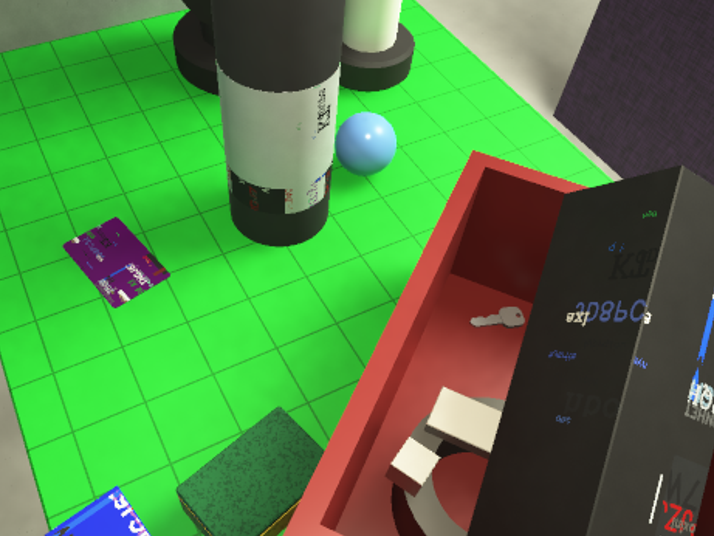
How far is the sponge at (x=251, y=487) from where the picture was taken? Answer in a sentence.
In this image, the depth of the sponge at (x=251, y=487) is roughly 385 millimetres.
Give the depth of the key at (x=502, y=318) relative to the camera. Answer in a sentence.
The key at (x=502, y=318) appears at a camera distance of 523 millimetres.
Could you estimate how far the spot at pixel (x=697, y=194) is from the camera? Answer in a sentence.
The distance between the lens and the spot at pixel (x=697, y=194) is 319 millimetres.
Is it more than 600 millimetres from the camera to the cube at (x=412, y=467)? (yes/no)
no
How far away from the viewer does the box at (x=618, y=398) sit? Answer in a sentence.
The box at (x=618, y=398) sits 291 millimetres from the camera.
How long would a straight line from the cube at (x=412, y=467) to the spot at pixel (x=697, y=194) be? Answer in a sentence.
The spot at pixel (x=697, y=194) lies at a distance from the cube at (x=412, y=467) of about 200 millimetres.
